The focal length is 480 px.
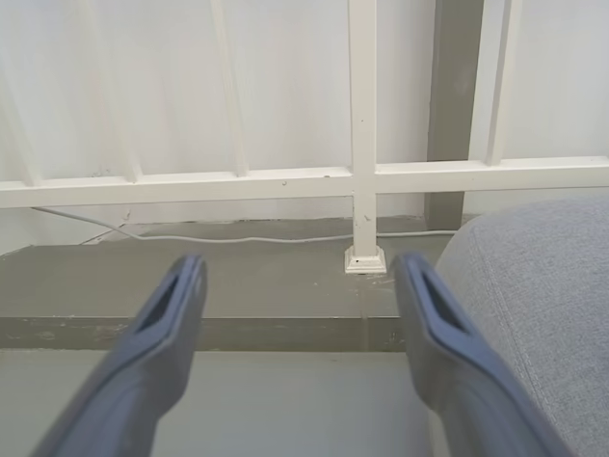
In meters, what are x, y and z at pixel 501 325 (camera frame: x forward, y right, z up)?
(0.359, 0.147, -0.073)

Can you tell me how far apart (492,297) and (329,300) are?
16.00 inches

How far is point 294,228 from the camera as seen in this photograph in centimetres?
98.7

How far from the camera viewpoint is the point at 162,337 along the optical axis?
81 millimetres

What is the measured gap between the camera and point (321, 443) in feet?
2.059

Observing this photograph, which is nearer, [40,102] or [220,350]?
[220,350]

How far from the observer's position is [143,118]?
3.237ft

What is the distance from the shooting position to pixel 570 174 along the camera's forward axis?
72.7 cm

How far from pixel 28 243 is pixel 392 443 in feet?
2.815

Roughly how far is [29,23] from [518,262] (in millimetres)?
945

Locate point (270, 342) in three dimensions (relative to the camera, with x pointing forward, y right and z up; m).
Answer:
(0.763, -0.056, -0.186)

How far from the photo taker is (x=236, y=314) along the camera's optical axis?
2.481 feet

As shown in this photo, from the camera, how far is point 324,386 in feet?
2.320

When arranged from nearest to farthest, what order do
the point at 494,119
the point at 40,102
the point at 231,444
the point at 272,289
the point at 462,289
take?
1. the point at 462,289
2. the point at 231,444
3. the point at 494,119
4. the point at 272,289
5. the point at 40,102

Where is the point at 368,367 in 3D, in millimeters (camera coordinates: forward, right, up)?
(731, 98, -215)

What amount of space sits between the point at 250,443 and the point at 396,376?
237 mm

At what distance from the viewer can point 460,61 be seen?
0.840m

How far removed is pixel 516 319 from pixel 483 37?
639mm

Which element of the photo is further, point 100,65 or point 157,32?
point 157,32

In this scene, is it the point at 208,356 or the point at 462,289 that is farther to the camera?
the point at 208,356

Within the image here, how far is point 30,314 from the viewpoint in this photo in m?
0.786

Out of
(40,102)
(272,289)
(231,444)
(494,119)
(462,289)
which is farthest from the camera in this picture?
(40,102)

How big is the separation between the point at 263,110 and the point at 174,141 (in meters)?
0.209
